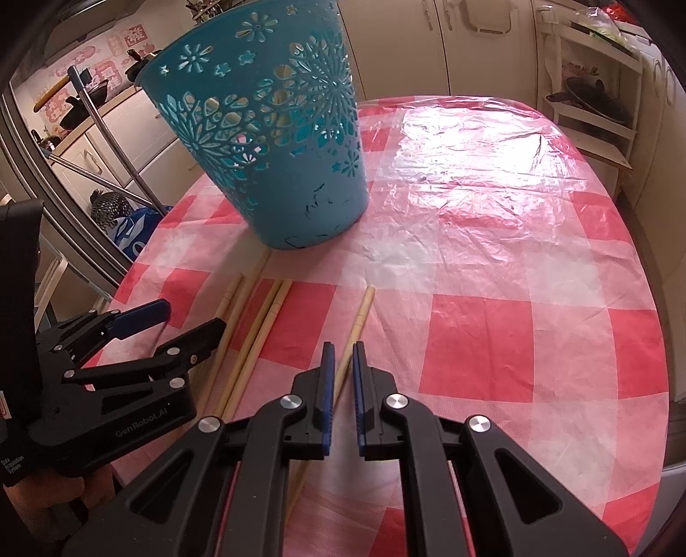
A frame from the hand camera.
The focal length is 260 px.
Query: Estimate the camera's range to the single chopstick seen at (358, 319). Give it in inches. Reply in plain English.
Result: The single chopstick seen at (358, 319) is at a depth of 5.6in.
Query: Please identify which of the point at (297, 93) and the point at (334, 336) is nearest the camera. Reply in plain English.
Result: Of the point at (297, 93) and the point at (334, 336), the camera is closer to the point at (297, 93).
Query: Estimate the real-world distance between the point at (226, 426) and the single chopstick seen at (358, 319). Give it in inches. Reply in plain English.
Result: A straight line from the point at (226, 426) to the single chopstick seen at (358, 319) would be 3.5in long.
Query: Where along the depth axis is the point at (426, 211), counting from the camera in inches? Reply in plain English.
Result: Seen from the camera, the point at (426, 211) lies at a depth of 7.0in.
